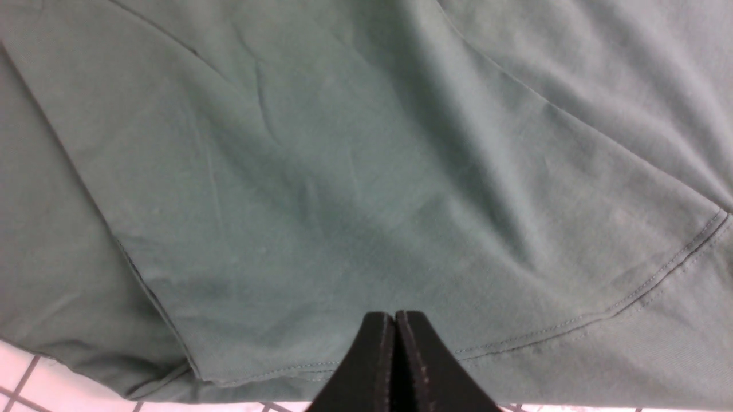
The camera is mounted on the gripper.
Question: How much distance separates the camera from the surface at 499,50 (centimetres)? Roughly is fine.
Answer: 26

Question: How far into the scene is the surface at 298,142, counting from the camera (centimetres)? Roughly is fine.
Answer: 24

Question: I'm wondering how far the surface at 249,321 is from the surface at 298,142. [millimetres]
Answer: 84

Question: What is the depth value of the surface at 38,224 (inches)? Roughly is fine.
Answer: 9

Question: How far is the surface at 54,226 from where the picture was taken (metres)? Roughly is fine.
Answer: 0.23

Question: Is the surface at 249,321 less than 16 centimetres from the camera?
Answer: No

